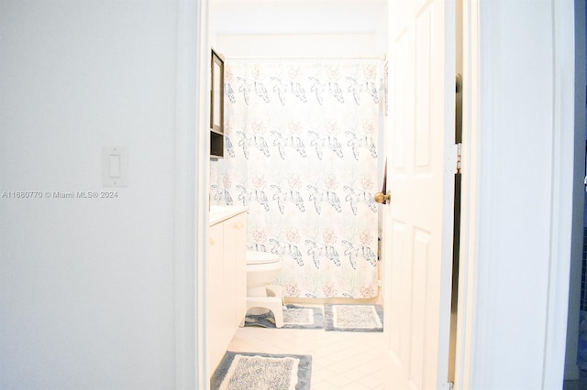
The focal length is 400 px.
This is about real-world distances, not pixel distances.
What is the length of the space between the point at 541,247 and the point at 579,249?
0.58m

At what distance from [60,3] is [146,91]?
1.11 feet

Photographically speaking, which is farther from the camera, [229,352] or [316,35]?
[316,35]

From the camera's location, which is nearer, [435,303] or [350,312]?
[435,303]

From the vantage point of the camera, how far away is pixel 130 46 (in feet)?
3.49

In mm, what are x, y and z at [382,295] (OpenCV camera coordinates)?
(707, 794, 3176)

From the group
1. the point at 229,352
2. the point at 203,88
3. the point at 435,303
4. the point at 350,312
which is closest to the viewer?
the point at 203,88

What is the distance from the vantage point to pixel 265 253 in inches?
116

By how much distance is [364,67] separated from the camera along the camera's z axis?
311 centimetres

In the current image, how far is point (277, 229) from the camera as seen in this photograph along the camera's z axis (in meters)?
3.18

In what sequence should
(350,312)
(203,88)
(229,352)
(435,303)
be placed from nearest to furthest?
(203,88) < (435,303) < (229,352) < (350,312)

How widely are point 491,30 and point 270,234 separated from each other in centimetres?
236

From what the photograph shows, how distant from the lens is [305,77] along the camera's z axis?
313 cm

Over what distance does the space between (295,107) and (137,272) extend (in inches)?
90.0

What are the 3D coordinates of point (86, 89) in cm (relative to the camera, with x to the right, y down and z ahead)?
(-55, -28, 107)

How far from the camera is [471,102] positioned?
1.08m

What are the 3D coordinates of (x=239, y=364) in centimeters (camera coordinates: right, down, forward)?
(-29, 91, 214)

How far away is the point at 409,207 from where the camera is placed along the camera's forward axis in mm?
1564

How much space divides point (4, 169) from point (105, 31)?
1.53 ft

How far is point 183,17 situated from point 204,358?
2.97ft

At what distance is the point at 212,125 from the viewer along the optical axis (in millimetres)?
2385

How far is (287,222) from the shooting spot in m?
3.17

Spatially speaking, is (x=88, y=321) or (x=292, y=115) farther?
(x=292, y=115)
